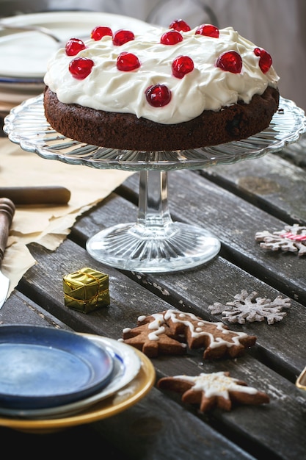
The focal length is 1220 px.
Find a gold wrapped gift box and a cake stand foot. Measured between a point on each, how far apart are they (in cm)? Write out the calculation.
Gold wrapped gift box: pixel (86, 290), depth ≈ 108.3 cm
Cake stand foot: pixel (153, 236), depth ≈ 123.5 cm
Offset in the image plane ≈ 7.6 cm
Depth offset = 123.5 - 108.3 = 15.2 cm
Straight-line distance = √(offset in the image plane² + depth offset²) = √(7.6² + 15.2²) = 17.0 cm
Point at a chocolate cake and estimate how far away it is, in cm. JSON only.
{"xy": [161, 89], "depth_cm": 108.2}
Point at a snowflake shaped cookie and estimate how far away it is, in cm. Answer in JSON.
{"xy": [213, 391], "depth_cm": 95.7}
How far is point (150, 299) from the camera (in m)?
1.117
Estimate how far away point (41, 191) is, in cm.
131.9
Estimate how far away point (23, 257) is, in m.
1.192
